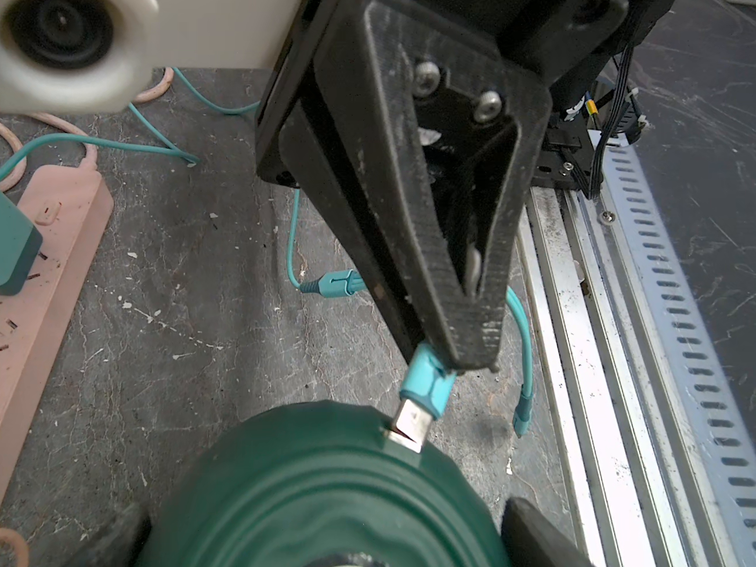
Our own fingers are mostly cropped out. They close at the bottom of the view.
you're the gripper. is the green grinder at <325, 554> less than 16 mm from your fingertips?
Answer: Nope
